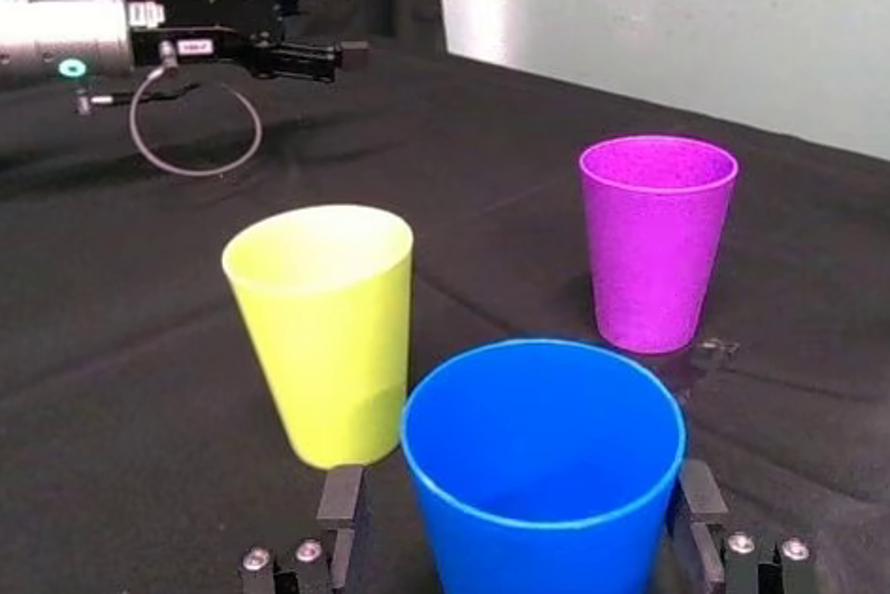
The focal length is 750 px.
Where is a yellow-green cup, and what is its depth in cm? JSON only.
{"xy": [327, 329], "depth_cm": 22.8}
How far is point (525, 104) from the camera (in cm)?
66.7
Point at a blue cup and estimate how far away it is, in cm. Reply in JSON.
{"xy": [543, 483], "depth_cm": 21.5}
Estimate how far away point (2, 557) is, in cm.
24.0
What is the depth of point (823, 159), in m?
0.515
